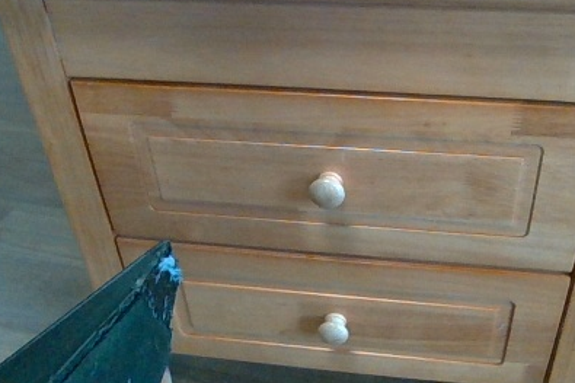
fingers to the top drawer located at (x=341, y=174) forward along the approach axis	0.27 m
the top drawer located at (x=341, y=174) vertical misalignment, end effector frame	down by 0.17 m
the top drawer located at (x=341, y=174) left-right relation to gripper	left
